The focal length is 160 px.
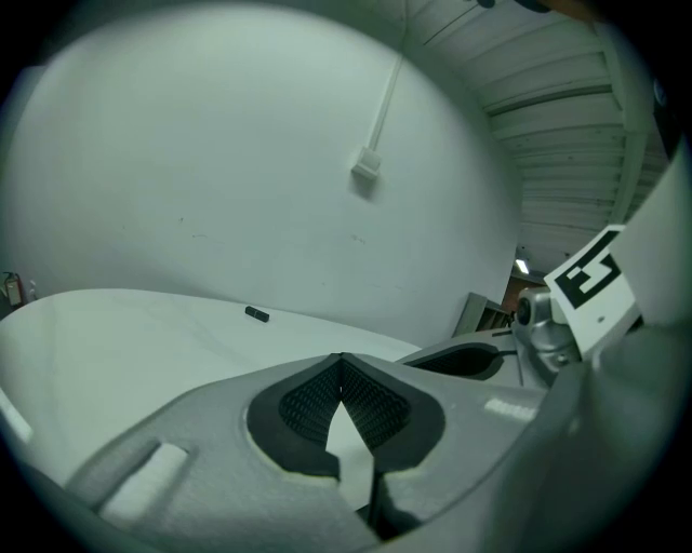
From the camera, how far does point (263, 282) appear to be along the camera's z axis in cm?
50.3

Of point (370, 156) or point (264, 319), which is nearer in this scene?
point (264, 319)

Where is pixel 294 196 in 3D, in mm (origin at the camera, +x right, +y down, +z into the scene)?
(-161, -252, 483)

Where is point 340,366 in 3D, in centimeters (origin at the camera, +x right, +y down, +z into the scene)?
(-0.3, 6.0, 9.7)

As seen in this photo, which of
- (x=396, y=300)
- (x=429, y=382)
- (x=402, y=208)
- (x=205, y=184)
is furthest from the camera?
(x=396, y=300)

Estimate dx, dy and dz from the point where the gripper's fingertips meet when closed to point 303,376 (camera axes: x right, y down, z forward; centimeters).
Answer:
(-2.9, -0.2, -3.7)

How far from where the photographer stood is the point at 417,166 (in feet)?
2.07

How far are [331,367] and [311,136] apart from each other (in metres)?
0.65

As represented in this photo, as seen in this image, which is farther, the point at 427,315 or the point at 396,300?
the point at 427,315

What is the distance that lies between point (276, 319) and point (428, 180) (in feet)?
2.86

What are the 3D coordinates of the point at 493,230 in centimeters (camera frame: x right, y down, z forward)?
(118.9, -35.0, 101.4)

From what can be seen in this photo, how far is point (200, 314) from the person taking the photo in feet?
1.10

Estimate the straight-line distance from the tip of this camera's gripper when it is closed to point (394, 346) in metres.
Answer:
0.51

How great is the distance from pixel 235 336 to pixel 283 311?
0.723 feet

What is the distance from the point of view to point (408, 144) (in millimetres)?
587

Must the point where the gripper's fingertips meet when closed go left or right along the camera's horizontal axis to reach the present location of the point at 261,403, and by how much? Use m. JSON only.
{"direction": "left", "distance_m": 0.040}

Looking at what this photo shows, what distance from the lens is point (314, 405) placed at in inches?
2.87

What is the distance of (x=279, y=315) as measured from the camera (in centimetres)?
50.3

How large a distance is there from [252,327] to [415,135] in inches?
39.46

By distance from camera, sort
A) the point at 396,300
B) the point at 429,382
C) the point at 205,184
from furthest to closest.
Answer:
the point at 396,300 > the point at 205,184 > the point at 429,382

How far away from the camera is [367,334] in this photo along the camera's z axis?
581mm

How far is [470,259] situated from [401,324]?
2.208 ft

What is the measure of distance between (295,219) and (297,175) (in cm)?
14.7

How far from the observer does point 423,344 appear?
2.947 ft

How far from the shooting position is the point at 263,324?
42.1 cm

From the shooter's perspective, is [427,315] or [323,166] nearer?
[323,166]

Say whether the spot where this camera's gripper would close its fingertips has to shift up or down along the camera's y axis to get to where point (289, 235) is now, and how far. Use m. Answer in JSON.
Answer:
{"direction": "up", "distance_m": 0.177}
